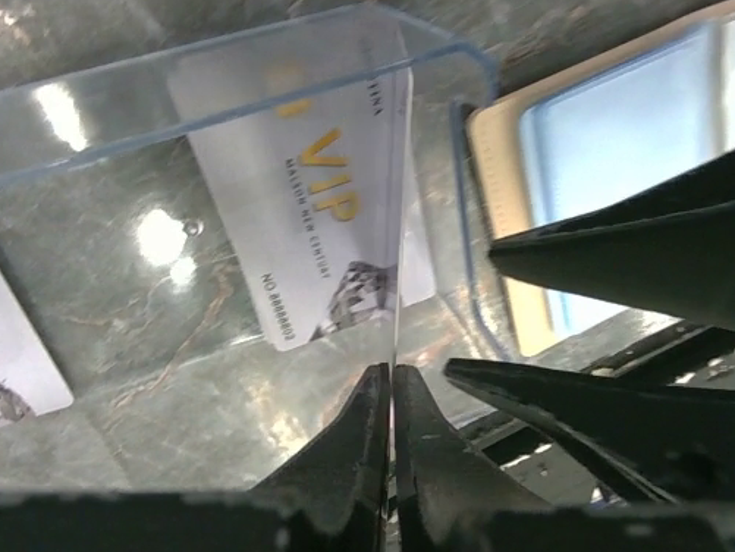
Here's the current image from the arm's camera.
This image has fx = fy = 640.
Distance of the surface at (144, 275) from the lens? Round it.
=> 19 centimetres from the camera.
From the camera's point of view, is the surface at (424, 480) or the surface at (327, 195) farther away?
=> The surface at (327, 195) is farther.
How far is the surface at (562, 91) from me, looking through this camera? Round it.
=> It's roughly 19 centimetres from the lens.
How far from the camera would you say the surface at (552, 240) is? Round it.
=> About 14 centimetres.
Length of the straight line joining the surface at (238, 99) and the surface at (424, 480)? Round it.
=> Somewhere around 12 centimetres.
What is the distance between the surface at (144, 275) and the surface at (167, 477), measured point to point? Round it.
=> About 8 centimetres, straight-line.
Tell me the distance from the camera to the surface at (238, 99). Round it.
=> Somewhere near 17 centimetres.
